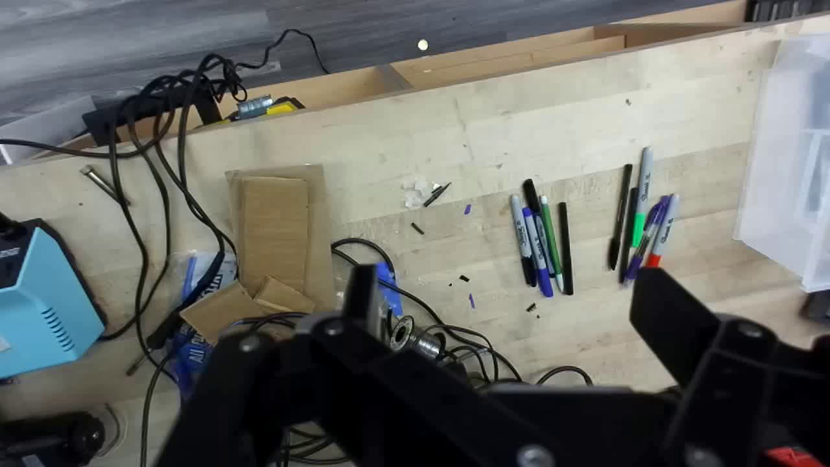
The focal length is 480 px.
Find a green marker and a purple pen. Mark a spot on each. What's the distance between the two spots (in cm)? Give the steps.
Green marker: at (543, 198), depth ~ 59.9 cm
Purple pen: at (658, 211), depth ~ 63.0 cm
Offset across the image ~ 16.1 cm
Depth offset = 63.0 - 59.9 = 3.1 cm
Distance = sqrt(offset across the image**2 + depth offset**2) = sqrt(16.1**2 + 3.1**2) = 16.4 cm
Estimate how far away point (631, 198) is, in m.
0.618
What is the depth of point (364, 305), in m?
0.128
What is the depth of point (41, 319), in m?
0.487
